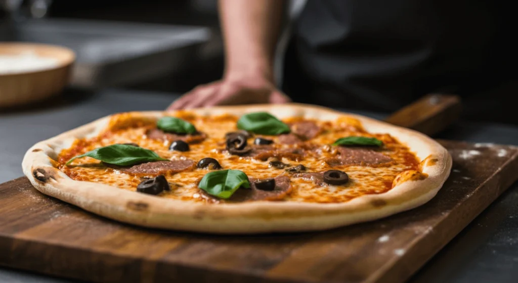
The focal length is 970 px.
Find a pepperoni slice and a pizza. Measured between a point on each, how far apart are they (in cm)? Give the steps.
Pepperoni slice: at (157, 167), depth ≈ 71.2 cm
Pizza: at (240, 169), depth ≈ 72.2 cm
Gap across the image ≈ 6.1 cm
Depth gap = 72.2 − 71.2 = 1.0 cm
Total distance = √(gap across the image² + depth gap²) = √(6.1² + 1.0²) = 6.2 cm
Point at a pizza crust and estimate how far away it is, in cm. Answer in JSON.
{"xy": [240, 212], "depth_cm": 61.1}
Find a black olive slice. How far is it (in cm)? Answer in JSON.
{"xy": [154, 186], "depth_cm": 65.5}
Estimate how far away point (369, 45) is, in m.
1.047
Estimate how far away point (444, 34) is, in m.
1.007
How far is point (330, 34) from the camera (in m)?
1.066
